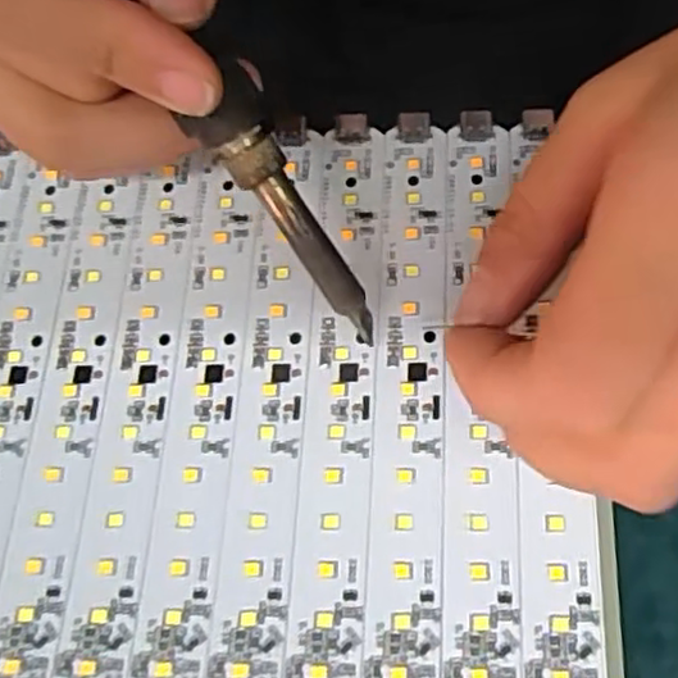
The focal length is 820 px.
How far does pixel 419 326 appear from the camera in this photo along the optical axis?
0.679 ft

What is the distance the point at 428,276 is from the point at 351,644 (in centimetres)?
8.4

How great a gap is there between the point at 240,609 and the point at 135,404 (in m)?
0.055

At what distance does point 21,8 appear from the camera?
0.498ft

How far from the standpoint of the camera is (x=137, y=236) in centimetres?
22.9

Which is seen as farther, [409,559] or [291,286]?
[291,286]

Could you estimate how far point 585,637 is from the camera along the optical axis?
18.5cm

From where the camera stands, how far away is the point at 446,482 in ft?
0.649

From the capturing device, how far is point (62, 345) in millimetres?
227

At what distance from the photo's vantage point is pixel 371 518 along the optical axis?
0.656 feet

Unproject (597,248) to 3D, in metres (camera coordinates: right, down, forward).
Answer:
(0.046, -0.016, 0.141)

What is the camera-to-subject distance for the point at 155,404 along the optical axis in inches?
8.57

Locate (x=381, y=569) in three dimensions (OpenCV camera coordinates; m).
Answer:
(0.011, 0.050, 0.197)

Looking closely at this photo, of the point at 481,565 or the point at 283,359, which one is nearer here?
the point at 481,565

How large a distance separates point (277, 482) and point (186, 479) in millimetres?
22

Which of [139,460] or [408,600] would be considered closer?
[408,600]

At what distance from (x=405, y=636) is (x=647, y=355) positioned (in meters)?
0.090

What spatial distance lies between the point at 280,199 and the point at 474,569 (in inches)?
3.69

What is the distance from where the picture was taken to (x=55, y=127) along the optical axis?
0.186m

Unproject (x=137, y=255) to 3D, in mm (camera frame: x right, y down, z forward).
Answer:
(-53, -24, 228)

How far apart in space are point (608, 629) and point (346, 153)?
0.428ft
